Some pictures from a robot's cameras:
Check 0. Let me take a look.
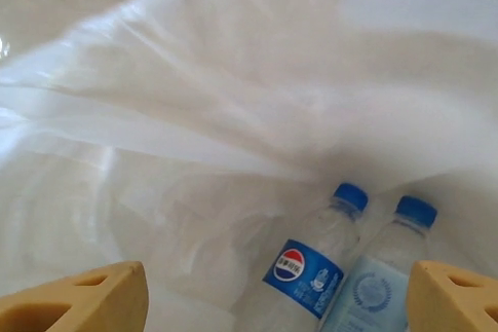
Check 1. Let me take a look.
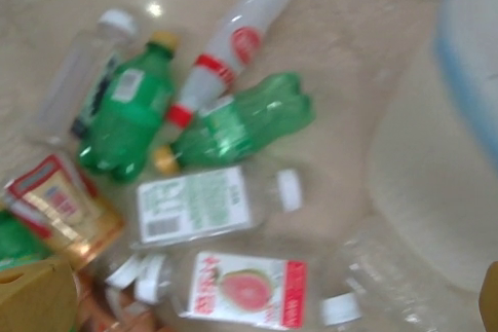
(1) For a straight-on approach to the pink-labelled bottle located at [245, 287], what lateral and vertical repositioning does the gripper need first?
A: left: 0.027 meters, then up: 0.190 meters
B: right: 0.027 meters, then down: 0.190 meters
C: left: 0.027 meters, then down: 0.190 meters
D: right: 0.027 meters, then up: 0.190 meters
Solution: C
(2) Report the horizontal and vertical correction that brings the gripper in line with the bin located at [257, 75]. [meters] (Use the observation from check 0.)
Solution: Left: 0.010 meters, then up: 0.013 meters.
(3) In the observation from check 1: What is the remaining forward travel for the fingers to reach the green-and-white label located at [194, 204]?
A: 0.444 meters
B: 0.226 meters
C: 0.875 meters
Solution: B
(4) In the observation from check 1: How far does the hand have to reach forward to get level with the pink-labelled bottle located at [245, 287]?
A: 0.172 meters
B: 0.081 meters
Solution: A
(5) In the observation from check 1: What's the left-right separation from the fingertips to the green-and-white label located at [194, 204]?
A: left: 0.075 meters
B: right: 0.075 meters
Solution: A
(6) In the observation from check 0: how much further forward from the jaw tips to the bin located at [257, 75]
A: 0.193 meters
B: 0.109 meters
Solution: B
